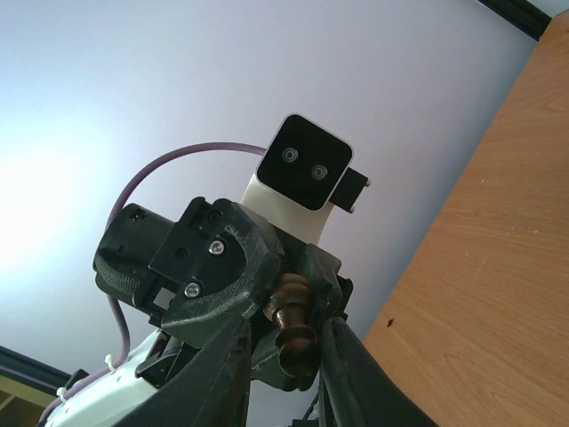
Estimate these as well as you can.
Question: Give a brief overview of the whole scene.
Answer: A black robotic gripper with a camera-like module and a purple cable faces the viewer, next to a brown tabletop and a pale wall. A dark brown, turned piece that looks like a chess pawn is held between gripper fingers near the bottom of the view. The whole view is tilted, so the table edge runs diagonally.

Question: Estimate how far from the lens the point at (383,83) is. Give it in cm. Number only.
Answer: 65.9

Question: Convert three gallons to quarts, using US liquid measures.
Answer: Three US gallons is equal to 12 quarts.

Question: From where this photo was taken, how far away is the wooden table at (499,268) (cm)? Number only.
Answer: 43.8

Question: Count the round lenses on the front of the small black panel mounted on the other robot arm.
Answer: There are two round lenses on the black panel.

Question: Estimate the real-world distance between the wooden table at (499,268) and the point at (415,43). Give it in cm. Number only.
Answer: 45.1

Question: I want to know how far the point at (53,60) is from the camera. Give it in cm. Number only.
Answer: 59.6

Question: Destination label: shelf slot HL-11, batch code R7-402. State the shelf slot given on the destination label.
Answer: The shelf slot is HL-11.

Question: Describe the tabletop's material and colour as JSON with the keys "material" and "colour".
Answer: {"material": "wood or wood-effect", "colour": "orange-brown"}

